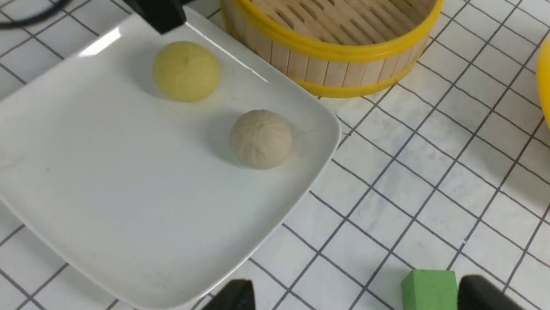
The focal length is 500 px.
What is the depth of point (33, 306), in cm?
35.8
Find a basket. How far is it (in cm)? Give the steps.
Location: (338, 30)
Endpoints: (235, 38), (428, 38)
Size in the image = 428 - 235 = 193 px
Physical size ≈ 18.5 cm
Distance = focal length · physical size / size in the image = 500 · 18.5 / 193 = 47.9 cm
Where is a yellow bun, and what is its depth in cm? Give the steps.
Location: (187, 67)
Endpoints: (153, 71), (219, 71)
Size in the image = 219 - 153 = 66 px
Physical size ≈ 5.6 cm
Distance = focal length · physical size / size in the image = 500 · 5.6 / 66 = 42.4 cm
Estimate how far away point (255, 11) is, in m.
0.441
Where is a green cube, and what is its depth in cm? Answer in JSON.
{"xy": [428, 285], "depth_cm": 37.8}
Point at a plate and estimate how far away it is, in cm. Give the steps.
Location: (107, 161)
Endpoints: (56, 252), (240, 44)
Size in the image = √((240 - 56)² + (252 - 44)²) = 278 px
Physical size ≈ 24.3 cm
Distance = focal length · physical size / size in the image = 500 · 24.3 / 278 = 43.7 cm
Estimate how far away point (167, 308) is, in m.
0.363
